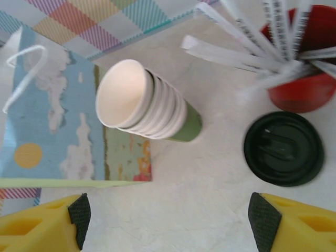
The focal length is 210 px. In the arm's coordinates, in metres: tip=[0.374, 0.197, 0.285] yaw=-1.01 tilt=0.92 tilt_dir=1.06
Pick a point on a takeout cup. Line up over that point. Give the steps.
Takeout cup: at (141, 102)
Going straight down, the gripper lands at: (264, 197)
Gap right in the picture: about -0.085 m
Gap up in the picture: about 0.104 m
Picture right, in the arm's axes = (cos(yaw), sin(yaw)) = (cos(-1.01), sin(-1.01)) = (0.532, -0.847)
Picture up, in the arm's axes = (-sin(yaw), cos(yaw)) = (0.847, 0.532)
Move = gap right * picture right + gap up * picture up = -0.085 * (0.532, -0.847) + 0.104 * (0.847, 0.532) = (0.043, 0.127) m
New position = tip + move = (0.374, 0.197) + (0.043, 0.127) = (0.417, 0.324) m
Length of the move = sqrt(0.043^2 + 0.127^2) = 0.134 m
Already lined up (within 0.02 m)? 0.134 >= 0.02, so no
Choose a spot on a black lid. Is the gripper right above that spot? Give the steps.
Black lid: at (283, 148)
Going straight down, the gripper lands at: (264, 197)
Gap right in the picture: about 0.040 m
Gap up in the picture: about 0.059 m
Picture right, in the arm's axes = (cos(yaw), sin(yaw)) = (cos(-1.01), sin(-1.01)) = (0.532, -0.847)
Picture up, in the arm's axes = (-sin(yaw), cos(yaw)) = (0.847, 0.532)
Move = gap right * picture right + gap up * picture up = 0.040 * (0.532, -0.847) + 0.059 * (0.847, 0.532) = (0.071, -0.002) m
New position = tip + move = (0.374, 0.197) + (0.071, -0.002) = (0.445, 0.195) m
Length of the move = sqrt(0.071^2 + (-0.002)^2) = 0.071 m
Lined up (within 0.02 m)? 0.071 >= 0.02, so no
